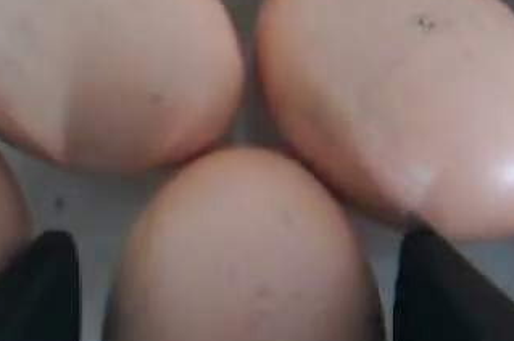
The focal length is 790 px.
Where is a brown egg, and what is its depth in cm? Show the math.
Position in the image: (244, 333)
Endpoints: (107, 320), (382, 320)
Span in pixels = 382 − 107 = 275 px
Physical span ≈ 3.6 cm
Distance = focal length × physical span ÷ span in pixels = 790 × 3.6 ÷ 275 = 10.3 cm
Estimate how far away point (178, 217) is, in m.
0.106
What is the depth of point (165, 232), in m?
0.105
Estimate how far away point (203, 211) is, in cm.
10.6
